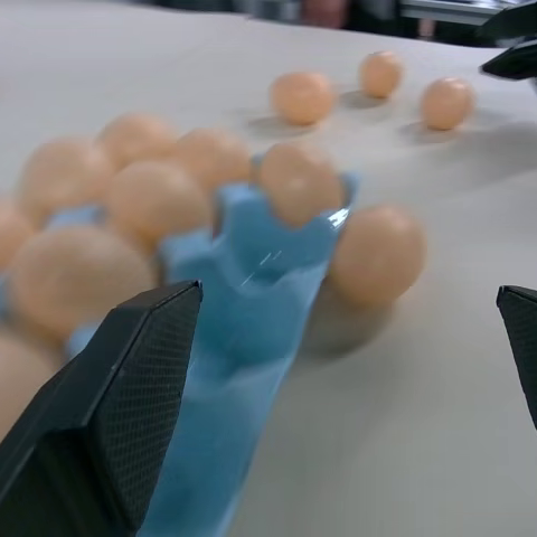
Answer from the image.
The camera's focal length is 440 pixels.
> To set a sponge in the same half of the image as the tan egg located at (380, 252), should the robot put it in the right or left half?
Right
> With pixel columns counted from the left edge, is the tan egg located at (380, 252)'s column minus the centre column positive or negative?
Positive
